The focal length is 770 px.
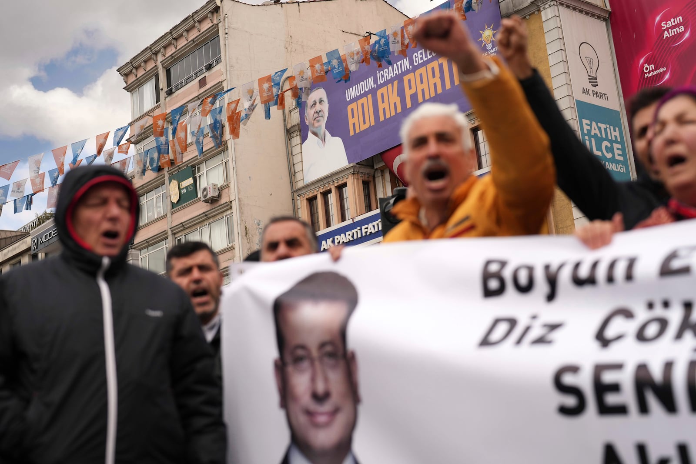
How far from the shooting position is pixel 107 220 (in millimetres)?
2686

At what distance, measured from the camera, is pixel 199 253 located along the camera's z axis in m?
4.03

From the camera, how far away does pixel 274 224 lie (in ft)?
12.0

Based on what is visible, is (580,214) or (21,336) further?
(580,214)

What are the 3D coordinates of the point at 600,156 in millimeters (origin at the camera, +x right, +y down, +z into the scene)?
(5400, -1606, 16375)

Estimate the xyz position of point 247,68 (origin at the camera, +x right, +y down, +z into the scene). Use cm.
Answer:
(-340, -556, 2600)

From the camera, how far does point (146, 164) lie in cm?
1889

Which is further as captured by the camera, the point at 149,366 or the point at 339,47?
the point at 339,47

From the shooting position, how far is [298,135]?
2448cm

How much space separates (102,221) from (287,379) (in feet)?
2.92

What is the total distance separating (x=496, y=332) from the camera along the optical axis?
2.49 meters

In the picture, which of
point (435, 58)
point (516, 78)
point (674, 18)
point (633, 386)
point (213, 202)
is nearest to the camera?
point (633, 386)

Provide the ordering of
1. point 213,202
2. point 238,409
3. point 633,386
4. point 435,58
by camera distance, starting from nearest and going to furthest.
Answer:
point 633,386
point 238,409
point 435,58
point 213,202

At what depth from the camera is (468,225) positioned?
8.76 ft

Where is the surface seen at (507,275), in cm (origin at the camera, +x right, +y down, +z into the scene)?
(54, 15, 258)

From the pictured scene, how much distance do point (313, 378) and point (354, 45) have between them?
49.3 ft

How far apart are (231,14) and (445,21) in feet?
82.0

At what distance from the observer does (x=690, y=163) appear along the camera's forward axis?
7.77ft

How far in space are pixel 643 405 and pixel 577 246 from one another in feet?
1.98

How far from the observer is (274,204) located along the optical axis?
25.2m

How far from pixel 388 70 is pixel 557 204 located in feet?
20.0

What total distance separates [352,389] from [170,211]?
2608 cm

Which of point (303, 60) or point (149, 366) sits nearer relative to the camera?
point (149, 366)
